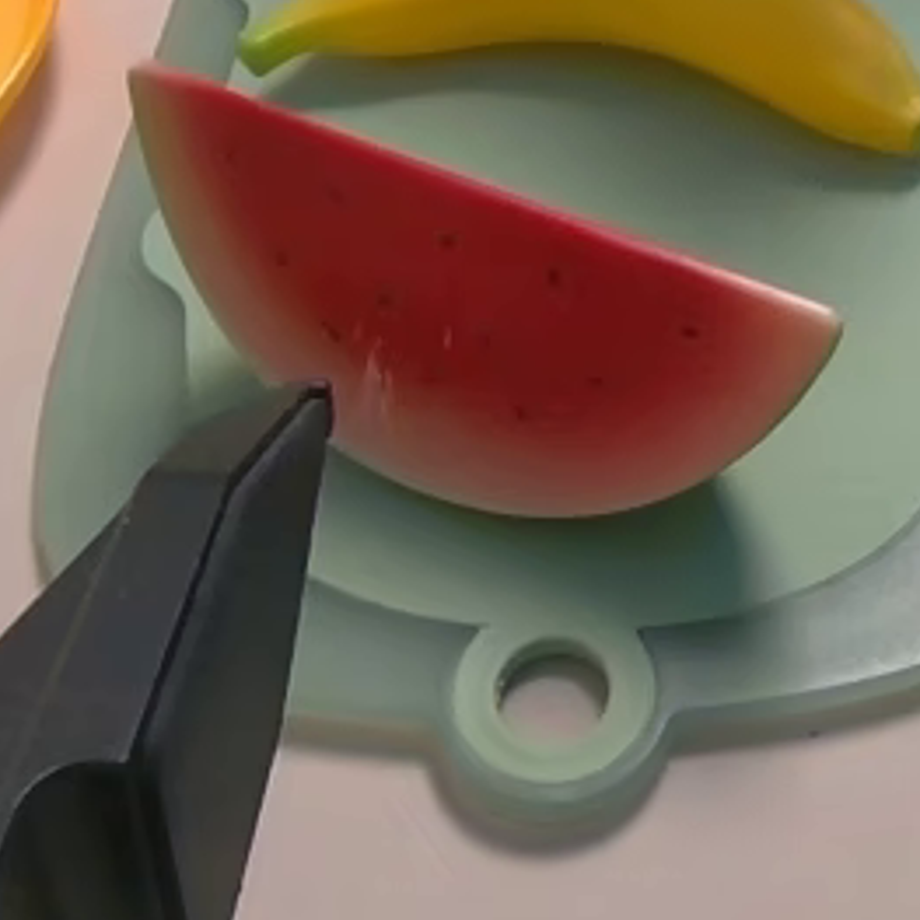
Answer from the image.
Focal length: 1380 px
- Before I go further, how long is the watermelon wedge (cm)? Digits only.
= 10.6
